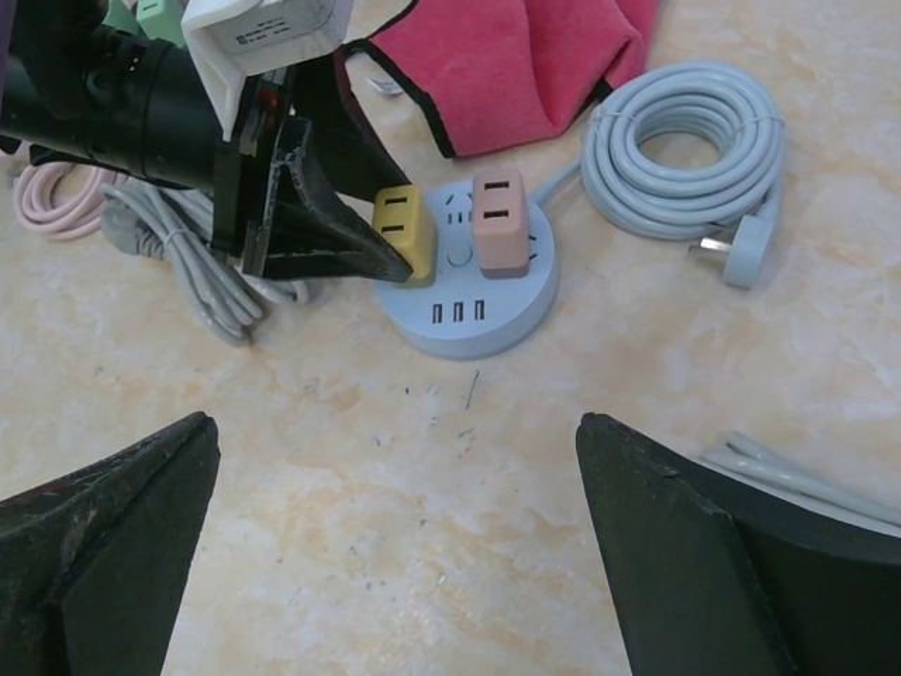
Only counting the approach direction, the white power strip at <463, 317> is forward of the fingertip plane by 14.8 cm.
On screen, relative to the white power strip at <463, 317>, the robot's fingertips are lower.
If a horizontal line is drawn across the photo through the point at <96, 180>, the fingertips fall below it.
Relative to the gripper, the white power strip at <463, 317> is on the right.
